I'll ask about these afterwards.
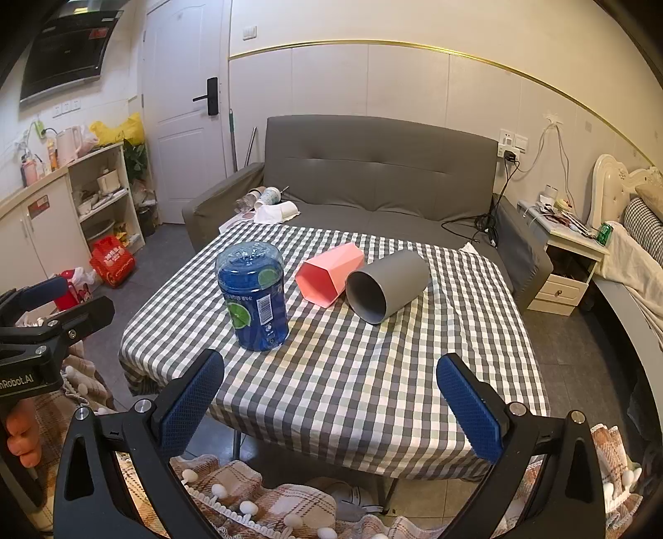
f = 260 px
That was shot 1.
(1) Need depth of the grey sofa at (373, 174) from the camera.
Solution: Estimated at 110.3 cm.
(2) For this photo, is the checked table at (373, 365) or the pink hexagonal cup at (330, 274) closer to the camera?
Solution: That would be the checked table.
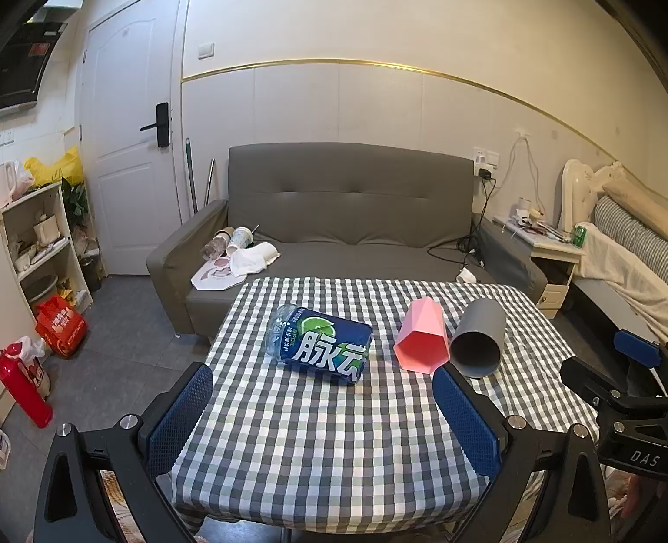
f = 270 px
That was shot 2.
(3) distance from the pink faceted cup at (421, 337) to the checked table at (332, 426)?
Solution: Approximately 13.8 cm.
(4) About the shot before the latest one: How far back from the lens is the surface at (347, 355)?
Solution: I'd estimate 27.8 cm.
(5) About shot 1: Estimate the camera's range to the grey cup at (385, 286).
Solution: 28.2 cm.
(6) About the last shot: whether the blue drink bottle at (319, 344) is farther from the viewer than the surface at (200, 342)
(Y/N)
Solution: N
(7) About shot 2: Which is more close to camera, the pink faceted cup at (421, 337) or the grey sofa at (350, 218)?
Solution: The pink faceted cup, I think.
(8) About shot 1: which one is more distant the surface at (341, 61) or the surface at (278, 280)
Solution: The surface at (341, 61) is further away.
